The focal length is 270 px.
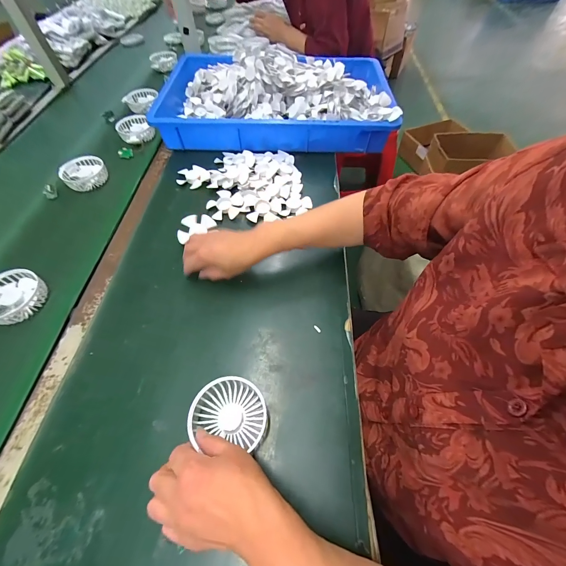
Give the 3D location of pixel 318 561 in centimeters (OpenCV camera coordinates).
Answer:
(2.9, 22.6, 21.7)

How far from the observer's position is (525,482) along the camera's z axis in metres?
0.177

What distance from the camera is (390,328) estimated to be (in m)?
0.352

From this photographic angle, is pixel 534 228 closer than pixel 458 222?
Yes

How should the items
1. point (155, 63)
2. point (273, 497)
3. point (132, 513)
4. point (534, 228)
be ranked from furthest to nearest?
point (155, 63) → point (132, 513) → point (273, 497) → point (534, 228)

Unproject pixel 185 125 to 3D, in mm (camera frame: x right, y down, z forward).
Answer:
(-212, -342, 583)

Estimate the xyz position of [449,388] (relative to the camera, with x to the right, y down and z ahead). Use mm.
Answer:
(150, 94, 240)

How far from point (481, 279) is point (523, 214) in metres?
0.061

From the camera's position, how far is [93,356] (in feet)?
1.261

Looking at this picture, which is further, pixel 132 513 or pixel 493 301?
pixel 132 513

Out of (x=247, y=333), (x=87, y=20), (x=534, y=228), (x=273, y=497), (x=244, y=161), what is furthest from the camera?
(x=87, y=20)

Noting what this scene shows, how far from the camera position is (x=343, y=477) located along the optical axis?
30.7cm

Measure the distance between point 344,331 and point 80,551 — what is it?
1.255ft

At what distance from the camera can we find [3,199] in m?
0.886

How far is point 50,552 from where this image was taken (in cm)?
27.3

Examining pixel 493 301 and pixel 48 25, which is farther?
pixel 48 25

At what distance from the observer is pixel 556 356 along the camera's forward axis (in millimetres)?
171

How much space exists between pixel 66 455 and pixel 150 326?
0.576 feet

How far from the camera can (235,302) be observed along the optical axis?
43.5cm

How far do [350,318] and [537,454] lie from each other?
0.252m

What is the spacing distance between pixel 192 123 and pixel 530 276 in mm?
634

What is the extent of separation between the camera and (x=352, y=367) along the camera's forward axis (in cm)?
37.3

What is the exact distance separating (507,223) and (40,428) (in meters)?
0.557
